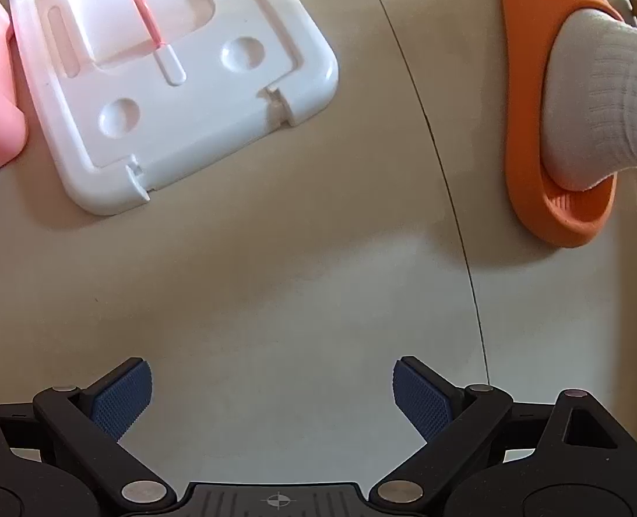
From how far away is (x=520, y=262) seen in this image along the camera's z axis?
268mm

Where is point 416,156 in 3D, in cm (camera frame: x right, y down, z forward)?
(6.3, -6.4, 26.9)

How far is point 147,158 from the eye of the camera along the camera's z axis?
0.789 feet

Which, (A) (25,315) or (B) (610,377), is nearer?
(A) (25,315)

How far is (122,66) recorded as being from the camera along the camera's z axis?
0.805ft

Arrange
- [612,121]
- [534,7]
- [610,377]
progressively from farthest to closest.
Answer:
[610,377]
[534,7]
[612,121]

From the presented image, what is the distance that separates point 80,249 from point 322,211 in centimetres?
15.5

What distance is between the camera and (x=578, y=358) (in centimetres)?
26.6

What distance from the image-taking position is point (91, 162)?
9.35 inches

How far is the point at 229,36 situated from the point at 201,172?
0.091 metres

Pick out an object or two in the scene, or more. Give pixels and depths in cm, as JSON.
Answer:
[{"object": "white lid", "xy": [172, 47], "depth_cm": 24.8}]

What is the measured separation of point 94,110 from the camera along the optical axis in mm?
240

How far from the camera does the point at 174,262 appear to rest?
0.830ft

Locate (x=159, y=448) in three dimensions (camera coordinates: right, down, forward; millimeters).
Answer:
(-97, 119, 242)

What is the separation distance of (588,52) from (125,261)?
30.6 centimetres

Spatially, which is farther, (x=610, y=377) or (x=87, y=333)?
(x=610, y=377)

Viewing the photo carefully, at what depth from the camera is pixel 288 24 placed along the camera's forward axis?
0.824ft

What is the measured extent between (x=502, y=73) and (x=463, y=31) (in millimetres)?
42
